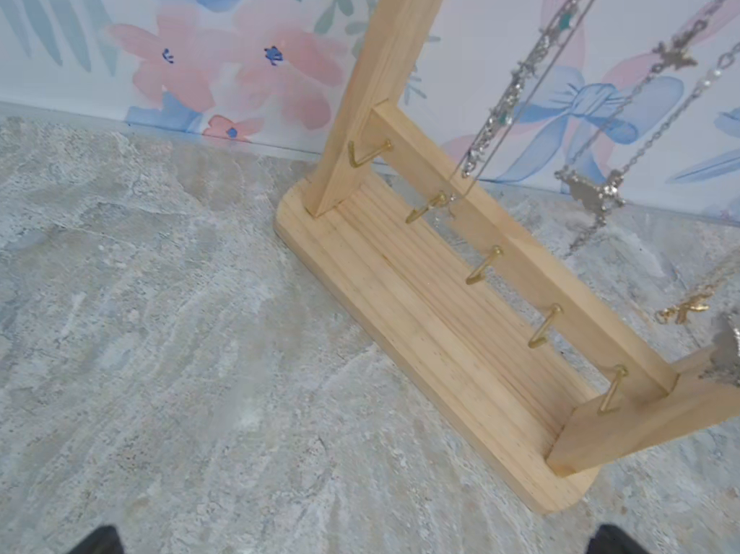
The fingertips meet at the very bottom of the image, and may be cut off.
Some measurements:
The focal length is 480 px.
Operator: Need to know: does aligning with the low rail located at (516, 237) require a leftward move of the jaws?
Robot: nope
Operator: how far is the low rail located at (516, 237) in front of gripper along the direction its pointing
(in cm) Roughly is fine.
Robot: approximately 16 cm
